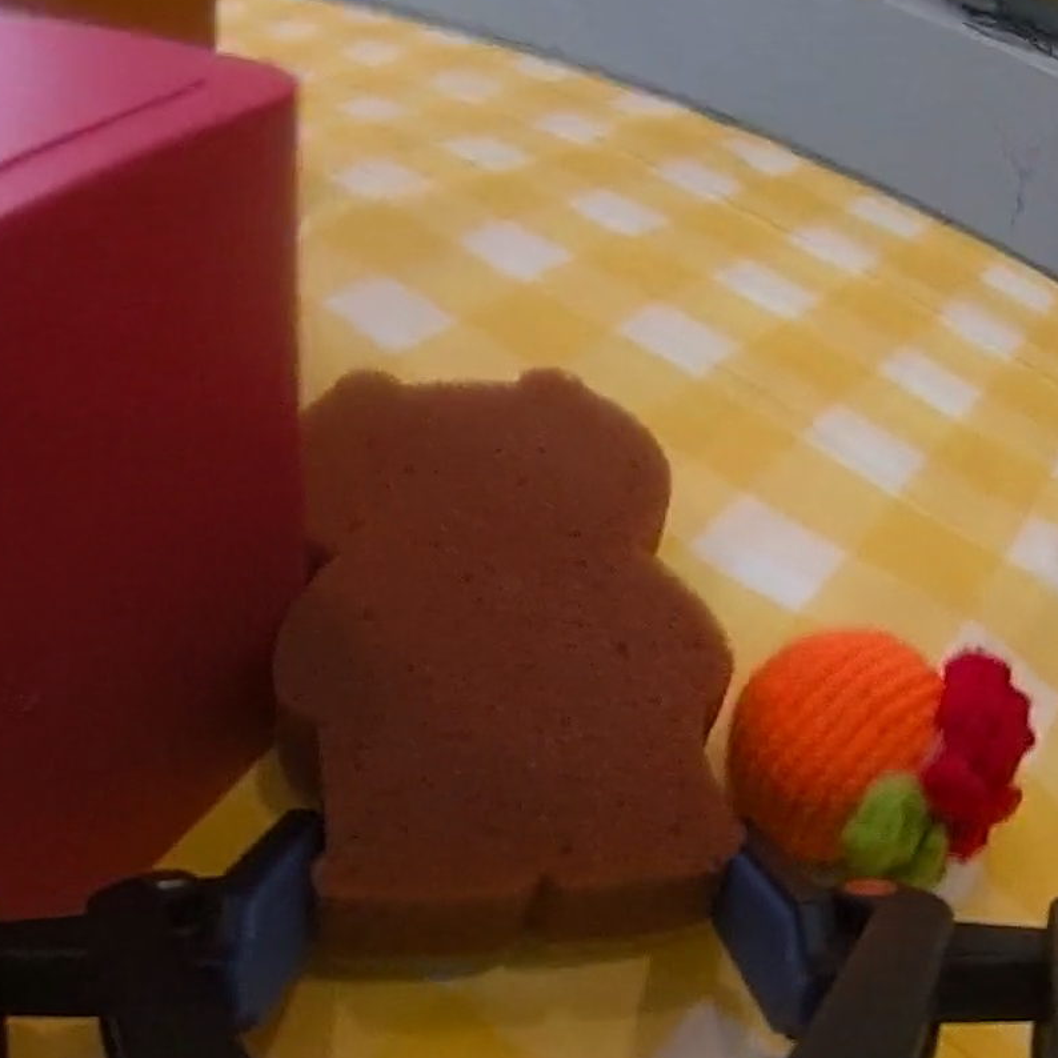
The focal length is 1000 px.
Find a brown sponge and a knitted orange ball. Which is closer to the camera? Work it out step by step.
Brown sponge: at (499, 665), depth ≈ 12.7 cm
Knitted orange ball: at (844, 758), depth ≈ 15.0 cm
Depths: 12.7 < 15.0
Answer: brown sponge
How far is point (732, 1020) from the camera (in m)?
0.15
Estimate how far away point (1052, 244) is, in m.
1.28
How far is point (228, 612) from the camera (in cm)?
14.2
